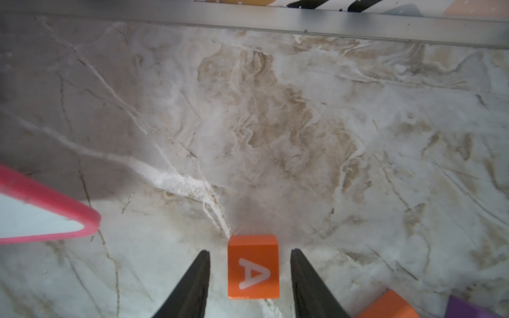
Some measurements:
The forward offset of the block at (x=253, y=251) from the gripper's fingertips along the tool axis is 8 mm.
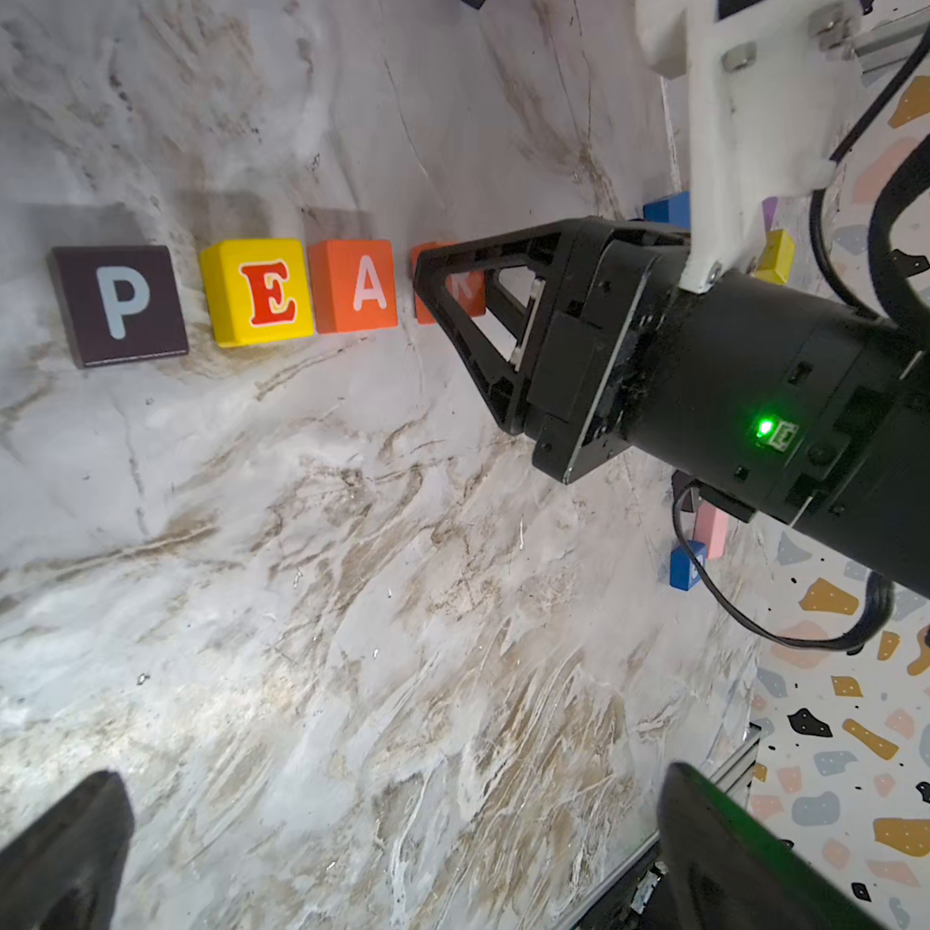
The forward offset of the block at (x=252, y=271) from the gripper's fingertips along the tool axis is 114 mm.
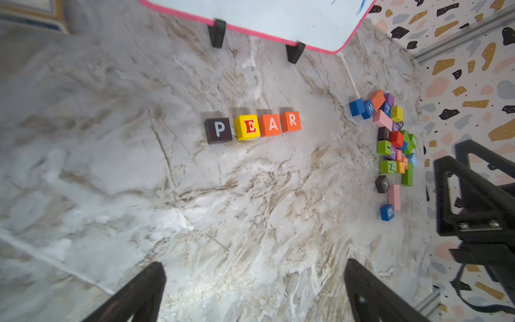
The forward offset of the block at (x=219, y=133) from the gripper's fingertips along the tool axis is 161 mm.
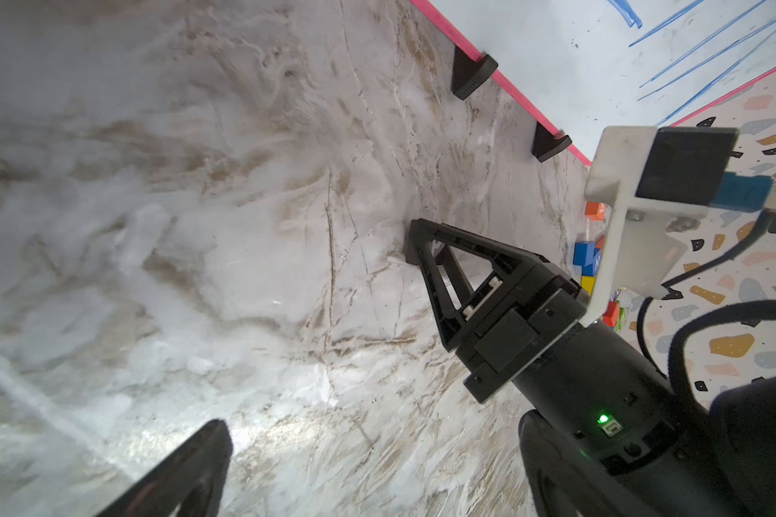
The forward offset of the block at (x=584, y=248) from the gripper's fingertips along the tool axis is 303 mm.
